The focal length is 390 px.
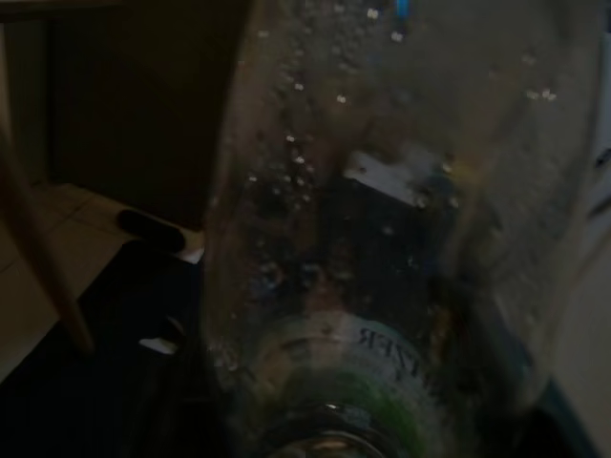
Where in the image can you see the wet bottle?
(382, 248)

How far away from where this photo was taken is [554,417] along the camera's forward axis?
0.310 feet

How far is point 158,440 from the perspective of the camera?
12.7 centimetres
